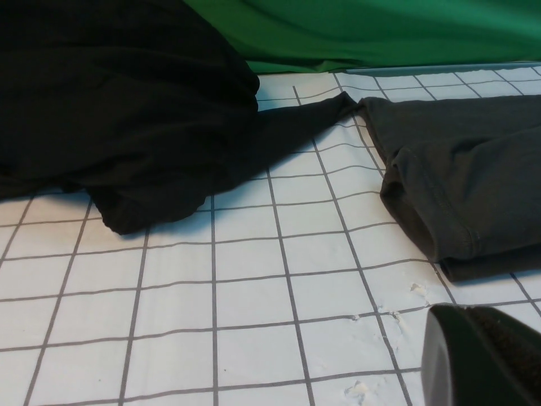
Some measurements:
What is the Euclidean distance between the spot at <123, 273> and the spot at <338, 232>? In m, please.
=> Approx. 0.150 m
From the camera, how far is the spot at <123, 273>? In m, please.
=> Approx. 0.332 m
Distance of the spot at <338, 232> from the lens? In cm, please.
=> Approx. 36.3 cm
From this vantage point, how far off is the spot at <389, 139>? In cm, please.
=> Approx. 45.6 cm
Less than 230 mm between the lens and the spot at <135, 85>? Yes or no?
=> No
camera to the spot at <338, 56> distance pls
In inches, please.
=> Approx. 24.2 in
